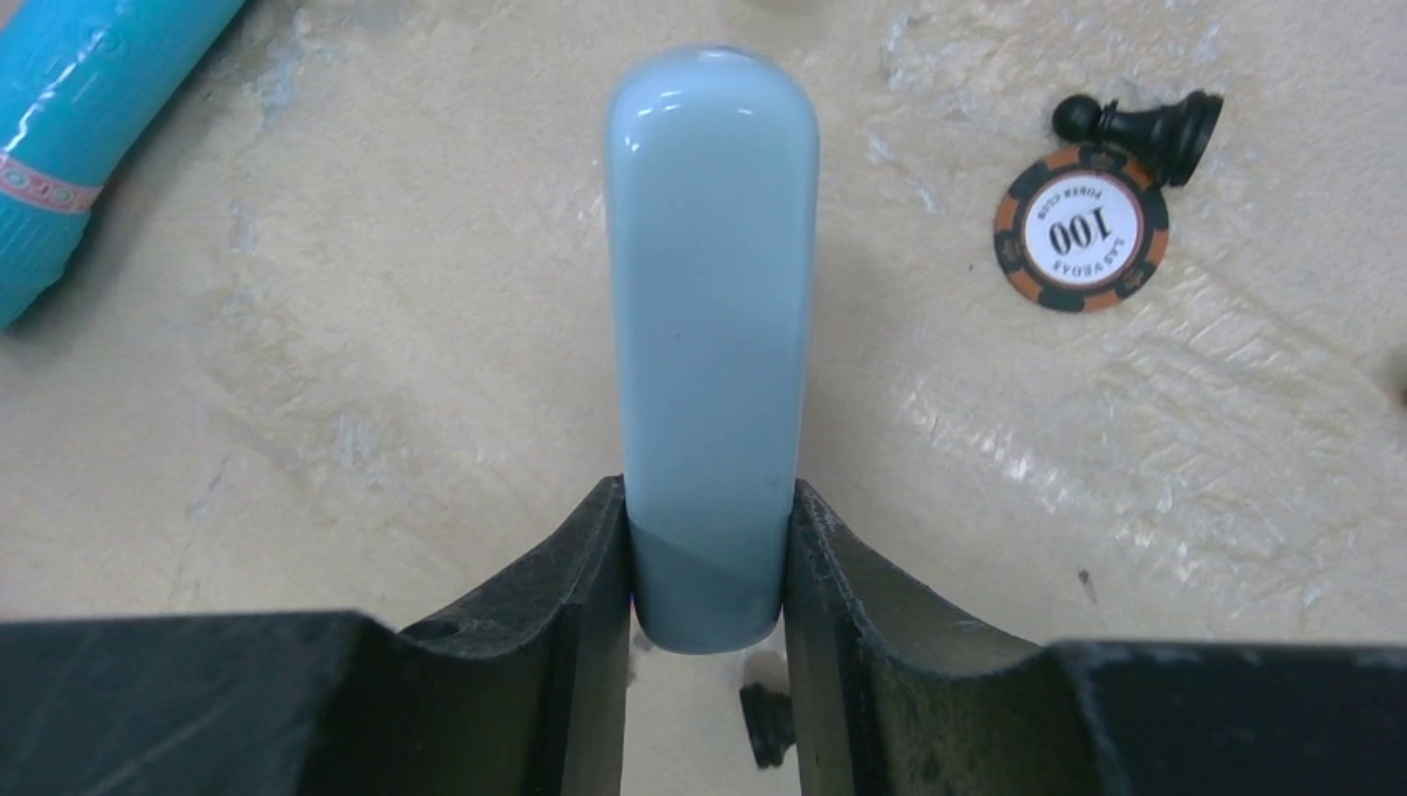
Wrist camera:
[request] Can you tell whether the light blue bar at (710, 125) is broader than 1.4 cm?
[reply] Yes
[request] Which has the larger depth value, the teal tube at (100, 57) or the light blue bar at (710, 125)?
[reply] teal tube
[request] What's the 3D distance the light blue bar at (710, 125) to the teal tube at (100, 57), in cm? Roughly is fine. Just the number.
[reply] 20
